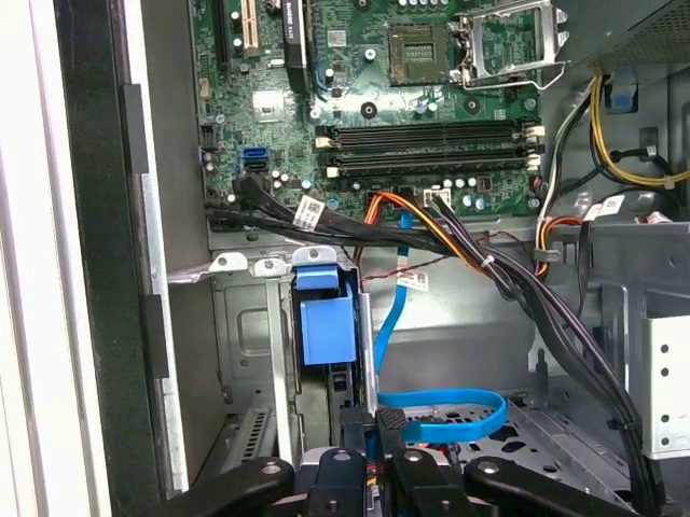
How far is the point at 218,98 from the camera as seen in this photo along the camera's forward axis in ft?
0.986

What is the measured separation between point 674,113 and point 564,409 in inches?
9.48

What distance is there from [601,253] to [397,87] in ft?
0.576

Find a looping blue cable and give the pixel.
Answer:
(458, 432)

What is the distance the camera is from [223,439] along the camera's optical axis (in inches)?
11.30

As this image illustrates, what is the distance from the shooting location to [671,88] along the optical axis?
1.059 feet

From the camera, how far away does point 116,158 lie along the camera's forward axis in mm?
148

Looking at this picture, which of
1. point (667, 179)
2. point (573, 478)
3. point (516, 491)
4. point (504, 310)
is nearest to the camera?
point (516, 491)

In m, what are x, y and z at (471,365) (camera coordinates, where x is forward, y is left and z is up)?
(0.343, -0.103, -0.081)

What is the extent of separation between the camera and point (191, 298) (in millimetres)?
265

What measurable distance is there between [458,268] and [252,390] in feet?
0.610

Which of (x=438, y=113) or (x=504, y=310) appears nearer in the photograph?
(x=438, y=113)

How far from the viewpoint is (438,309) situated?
33.9cm

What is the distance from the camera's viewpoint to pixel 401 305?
0.874 feet

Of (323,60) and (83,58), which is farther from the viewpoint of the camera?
(323,60)

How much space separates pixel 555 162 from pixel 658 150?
0.290 feet

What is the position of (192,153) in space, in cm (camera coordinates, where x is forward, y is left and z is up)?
(28.3, 10.0, 7.4)

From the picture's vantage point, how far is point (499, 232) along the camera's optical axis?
32.0 cm
